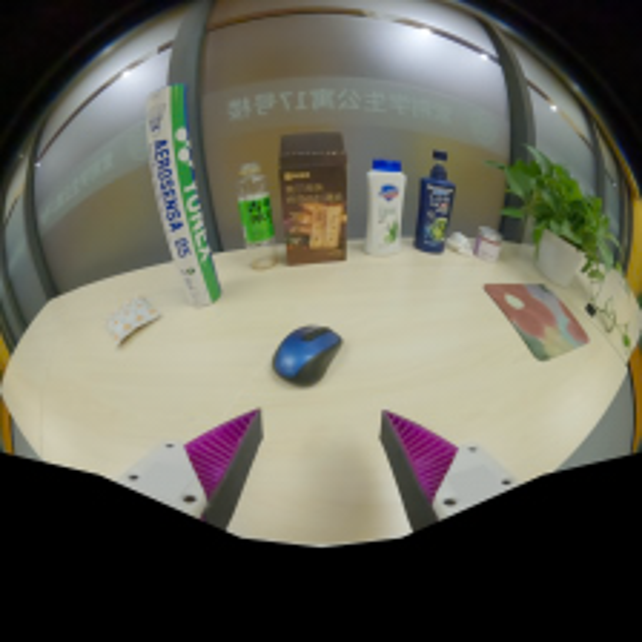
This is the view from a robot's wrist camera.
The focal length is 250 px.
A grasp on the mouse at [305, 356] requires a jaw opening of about 54 mm.
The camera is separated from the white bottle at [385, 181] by 406 mm.
